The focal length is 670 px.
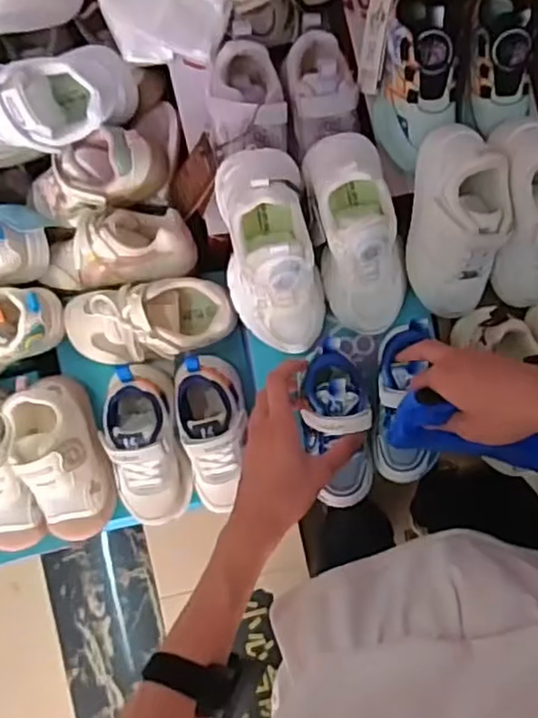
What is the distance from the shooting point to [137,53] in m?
0.689

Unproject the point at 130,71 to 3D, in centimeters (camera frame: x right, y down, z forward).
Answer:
(-13.0, -28.6, 71.8)

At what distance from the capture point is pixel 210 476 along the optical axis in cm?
68.8

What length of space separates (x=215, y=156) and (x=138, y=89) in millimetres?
137

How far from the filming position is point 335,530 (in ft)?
4.424

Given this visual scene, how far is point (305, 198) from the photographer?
2.099 ft

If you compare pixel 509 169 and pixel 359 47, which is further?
pixel 359 47

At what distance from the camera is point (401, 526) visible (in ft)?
4.421

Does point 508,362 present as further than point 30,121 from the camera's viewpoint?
No

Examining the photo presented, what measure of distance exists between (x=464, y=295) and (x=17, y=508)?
50.7 cm

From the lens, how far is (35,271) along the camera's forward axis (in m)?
0.722

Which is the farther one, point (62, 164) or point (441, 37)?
point (62, 164)

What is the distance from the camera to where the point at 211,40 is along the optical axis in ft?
2.169

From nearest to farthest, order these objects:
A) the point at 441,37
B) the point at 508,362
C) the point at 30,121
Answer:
1. the point at 508,362
2. the point at 441,37
3. the point at 30,121

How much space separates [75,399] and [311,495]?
0.929 ft

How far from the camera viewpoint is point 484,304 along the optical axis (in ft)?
2.227

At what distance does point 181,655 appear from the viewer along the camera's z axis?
19.19 inches

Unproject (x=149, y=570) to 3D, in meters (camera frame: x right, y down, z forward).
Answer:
(-0.223, 0.425, 1.341)

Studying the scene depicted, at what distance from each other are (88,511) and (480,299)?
463 millimetres

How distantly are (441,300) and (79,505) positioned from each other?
0.427 meters

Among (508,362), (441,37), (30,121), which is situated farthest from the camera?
(30,121)

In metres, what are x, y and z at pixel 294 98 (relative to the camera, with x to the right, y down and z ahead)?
(0.031, -0.243, 0.646)

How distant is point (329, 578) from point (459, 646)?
7.51 inches
